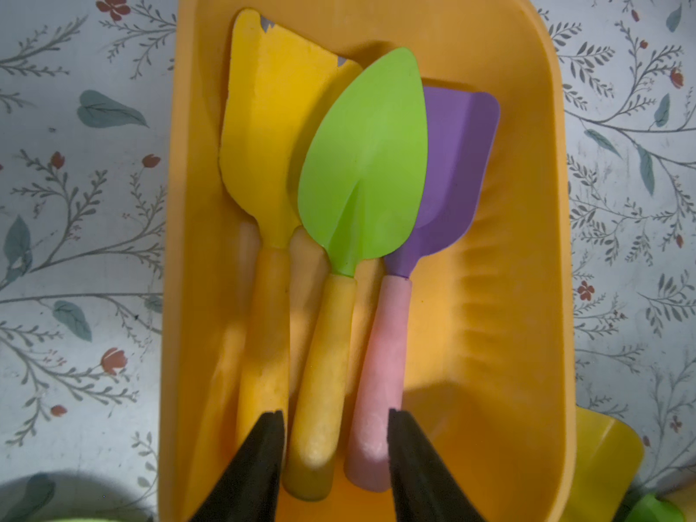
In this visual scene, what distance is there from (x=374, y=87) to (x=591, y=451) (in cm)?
23.5

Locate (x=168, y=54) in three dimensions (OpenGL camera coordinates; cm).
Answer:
(-9.8, 10.6, -15.3)

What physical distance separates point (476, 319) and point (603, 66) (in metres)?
0.226

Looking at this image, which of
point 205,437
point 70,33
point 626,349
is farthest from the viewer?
point 626,349

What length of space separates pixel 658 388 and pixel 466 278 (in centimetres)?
19.1

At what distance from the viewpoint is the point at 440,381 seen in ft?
0.603

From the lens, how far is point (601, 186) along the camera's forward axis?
235 millimetres

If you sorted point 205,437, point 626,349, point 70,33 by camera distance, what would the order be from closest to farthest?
1. point 205,437
2. point 70,33
3. point 626,349

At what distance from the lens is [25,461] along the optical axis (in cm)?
12.5

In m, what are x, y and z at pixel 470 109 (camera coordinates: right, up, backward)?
(0.066, 0.077, -0.162)

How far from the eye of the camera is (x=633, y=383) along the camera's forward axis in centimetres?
23.2

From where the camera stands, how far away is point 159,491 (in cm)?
8.8

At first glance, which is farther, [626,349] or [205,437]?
[626,349]

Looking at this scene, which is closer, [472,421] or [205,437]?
[205,437]

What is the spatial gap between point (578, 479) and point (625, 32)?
318 millimetres

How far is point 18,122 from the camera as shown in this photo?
5.16 inches

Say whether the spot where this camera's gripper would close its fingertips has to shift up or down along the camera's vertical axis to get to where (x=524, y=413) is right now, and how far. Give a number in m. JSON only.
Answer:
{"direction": "down", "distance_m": 0.020}

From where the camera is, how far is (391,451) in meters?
0.092

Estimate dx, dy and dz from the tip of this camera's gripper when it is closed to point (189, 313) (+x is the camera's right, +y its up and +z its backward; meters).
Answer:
(-0.049, 0.033, -0.003)

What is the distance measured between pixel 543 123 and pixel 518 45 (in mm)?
38

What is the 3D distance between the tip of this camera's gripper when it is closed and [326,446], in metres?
0.055

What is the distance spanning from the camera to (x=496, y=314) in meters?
0.167

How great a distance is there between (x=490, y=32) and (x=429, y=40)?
0.098 feet

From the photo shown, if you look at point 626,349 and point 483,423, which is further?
point 626,349

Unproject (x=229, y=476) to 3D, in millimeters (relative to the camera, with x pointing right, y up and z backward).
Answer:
(-27, -46, -65)

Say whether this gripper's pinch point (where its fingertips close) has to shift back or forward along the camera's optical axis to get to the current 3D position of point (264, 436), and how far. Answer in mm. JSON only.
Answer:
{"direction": "back", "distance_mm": 17}

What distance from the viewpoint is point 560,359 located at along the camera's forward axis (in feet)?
0.442
